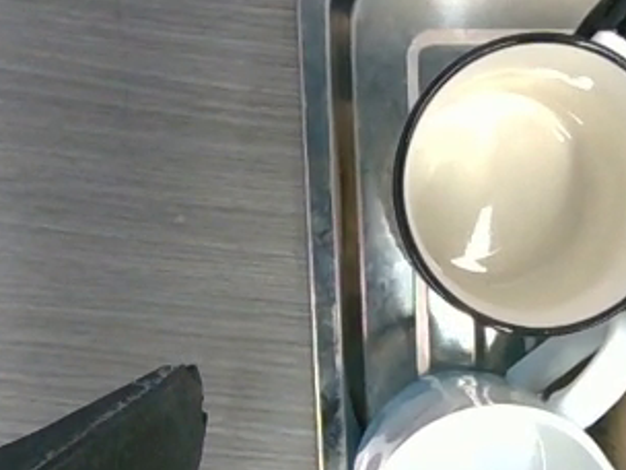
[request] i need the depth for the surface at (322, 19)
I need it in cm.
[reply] It's about 34.7 cm away.
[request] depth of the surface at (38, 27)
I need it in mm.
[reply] It's roughly 356 mm from the lens.
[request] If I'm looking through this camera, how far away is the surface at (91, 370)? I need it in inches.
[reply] Maybe 14.1 in.
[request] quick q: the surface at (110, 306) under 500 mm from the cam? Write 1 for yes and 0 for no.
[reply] 1
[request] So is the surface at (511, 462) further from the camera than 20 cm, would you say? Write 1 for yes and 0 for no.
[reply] 1
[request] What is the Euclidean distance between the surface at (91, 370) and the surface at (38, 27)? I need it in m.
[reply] roughly 0.129 m
